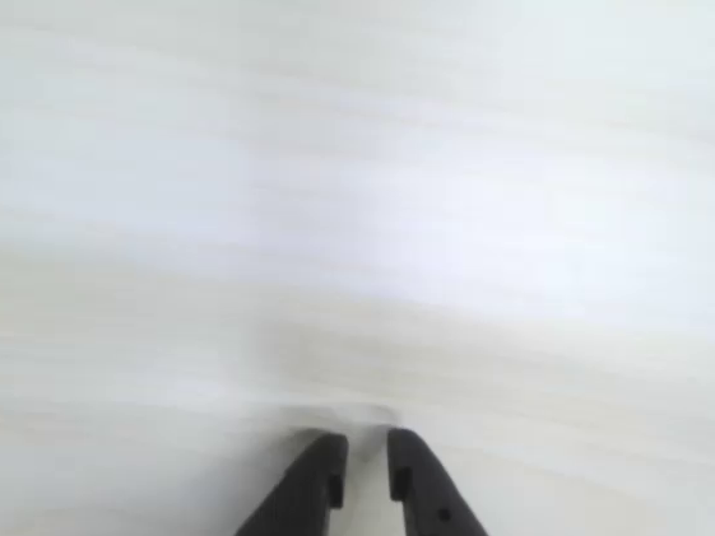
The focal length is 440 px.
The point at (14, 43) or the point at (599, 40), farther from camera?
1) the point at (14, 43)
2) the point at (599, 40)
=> 2)
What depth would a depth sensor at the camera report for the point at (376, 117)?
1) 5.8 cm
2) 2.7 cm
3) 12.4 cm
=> 3)
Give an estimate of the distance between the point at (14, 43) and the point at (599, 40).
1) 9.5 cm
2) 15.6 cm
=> 2)
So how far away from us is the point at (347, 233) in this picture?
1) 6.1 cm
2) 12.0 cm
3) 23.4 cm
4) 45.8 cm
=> 2)
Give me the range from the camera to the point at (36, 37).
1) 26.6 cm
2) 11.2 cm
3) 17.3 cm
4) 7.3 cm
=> 2)
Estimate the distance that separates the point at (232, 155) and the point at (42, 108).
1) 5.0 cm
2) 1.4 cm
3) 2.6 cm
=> 1)
